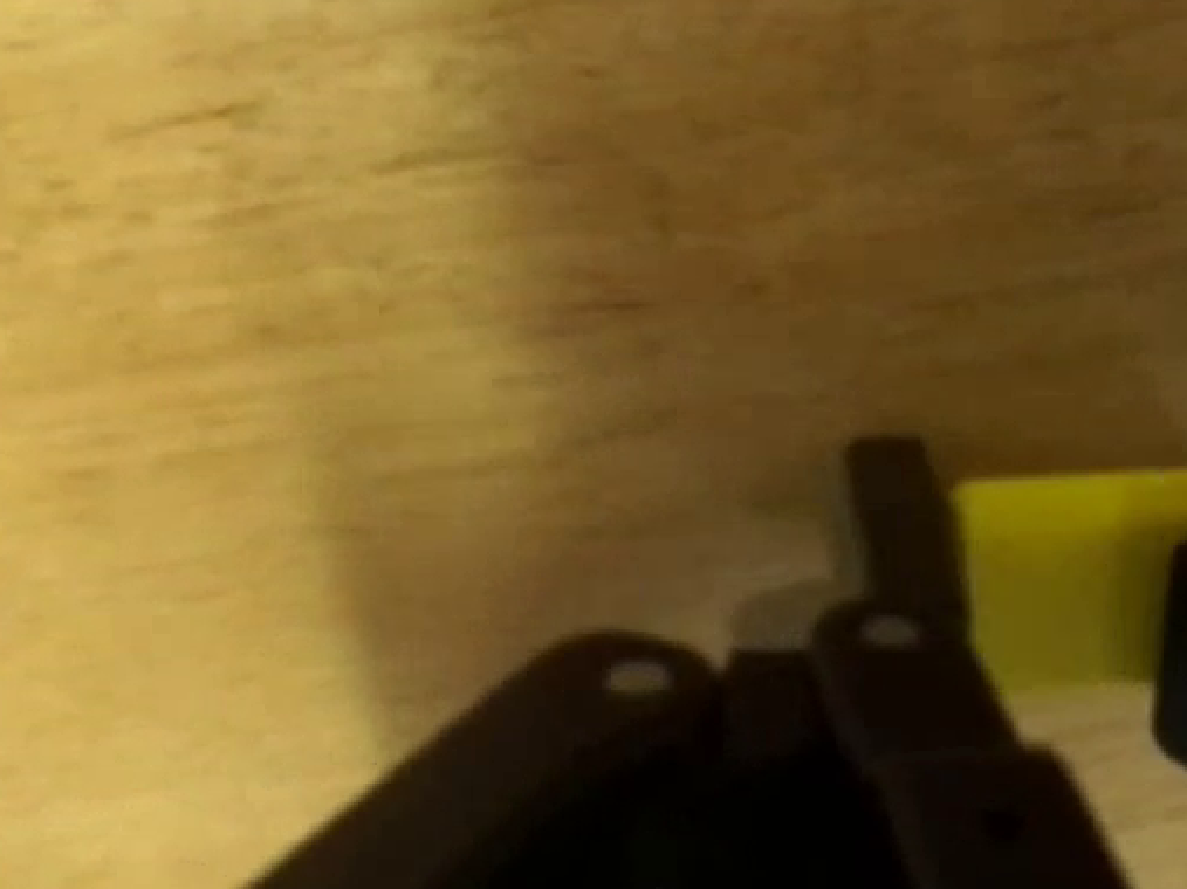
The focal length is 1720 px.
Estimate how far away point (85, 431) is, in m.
0.162
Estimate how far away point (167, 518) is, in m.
0.166
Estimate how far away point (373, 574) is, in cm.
16.9
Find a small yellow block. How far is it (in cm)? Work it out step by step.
Position in the image: (1068, 534)
Endpoints: (1109, 475), (1123, 678)
Size in pixels = sqrt((1123 - 1109)^2 + (678 - 475)^2) = 203 px
Physical size ≈ 1.9 cm
Distance from the camera = focal length * physical size / size in pixels = 1720 * 1.9 / 203 = 16.1 cm
